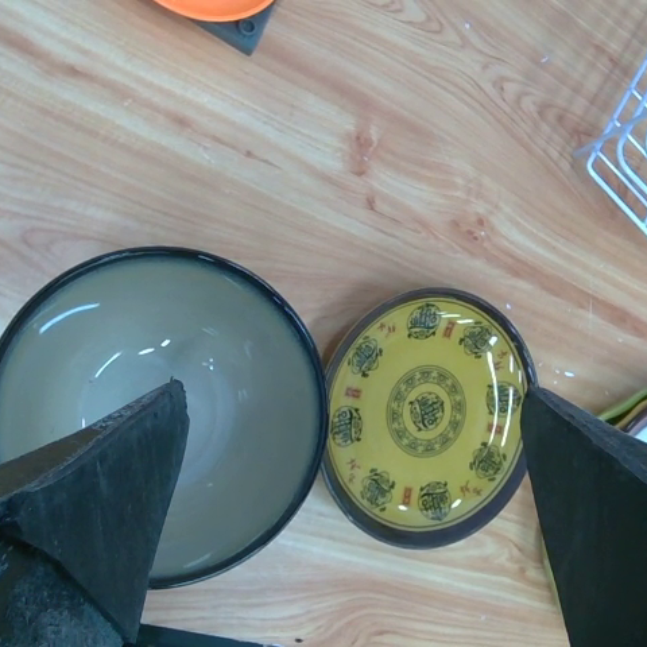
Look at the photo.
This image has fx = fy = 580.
Input: Compute the distance between the fingertips and the small black yellow-patterned plate seen at (x=430, y=374). In centimeters, please. Digits only.
Output: 20.5
